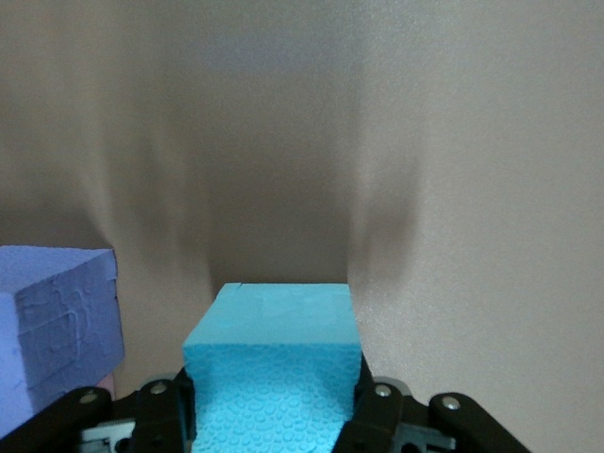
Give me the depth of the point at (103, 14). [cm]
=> Around 15.9 cm.
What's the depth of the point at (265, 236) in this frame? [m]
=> Roughly 0.175 m.
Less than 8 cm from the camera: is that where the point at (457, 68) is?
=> No
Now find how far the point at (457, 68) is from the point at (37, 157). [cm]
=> That's roughly 19.8 cm.
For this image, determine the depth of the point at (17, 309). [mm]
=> Looks like 130 mm.
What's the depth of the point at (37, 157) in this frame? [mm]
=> The camera is 176 mm from the point at (37, 157).
